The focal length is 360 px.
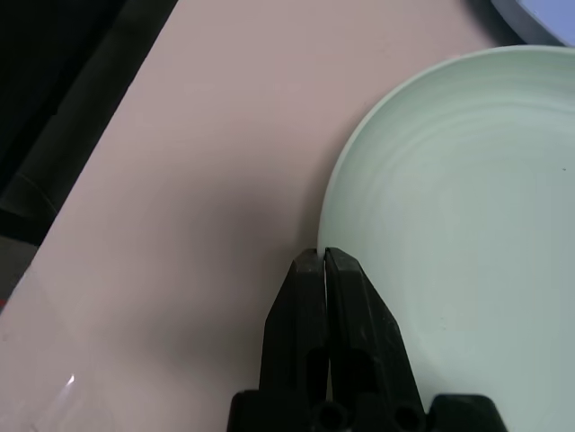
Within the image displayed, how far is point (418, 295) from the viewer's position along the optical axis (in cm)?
13.4

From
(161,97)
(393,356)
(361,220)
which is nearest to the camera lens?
(393,356)

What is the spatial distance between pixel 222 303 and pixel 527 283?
122mm

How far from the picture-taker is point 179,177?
6.26 inches

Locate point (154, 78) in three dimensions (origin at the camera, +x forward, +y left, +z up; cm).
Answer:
(17.2, 6.5, 6.8)

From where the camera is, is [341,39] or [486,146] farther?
[341,39]

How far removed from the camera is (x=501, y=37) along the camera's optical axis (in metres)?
0.19

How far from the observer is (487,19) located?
189mm

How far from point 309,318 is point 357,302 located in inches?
0.52

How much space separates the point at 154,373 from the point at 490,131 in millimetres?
173

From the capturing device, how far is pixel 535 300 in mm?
136

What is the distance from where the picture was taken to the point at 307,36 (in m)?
0.18

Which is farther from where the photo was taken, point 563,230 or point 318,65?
point 318,65

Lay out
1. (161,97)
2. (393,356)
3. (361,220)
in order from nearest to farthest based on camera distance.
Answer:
(393,356) < (361,220) < (161,97)

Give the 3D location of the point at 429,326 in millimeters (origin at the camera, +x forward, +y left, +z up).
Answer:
(131, -52, -40)

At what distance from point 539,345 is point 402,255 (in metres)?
0.06

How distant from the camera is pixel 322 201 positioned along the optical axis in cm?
16.0

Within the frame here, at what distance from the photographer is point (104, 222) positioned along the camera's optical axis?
15.3cm

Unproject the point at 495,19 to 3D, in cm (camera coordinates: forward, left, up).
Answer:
(18.9, -11.2, 10.8)

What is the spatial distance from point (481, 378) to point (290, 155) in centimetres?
11.7

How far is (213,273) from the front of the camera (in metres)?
0.15

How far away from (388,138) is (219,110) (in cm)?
8.0

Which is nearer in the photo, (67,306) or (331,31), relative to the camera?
(67,306)
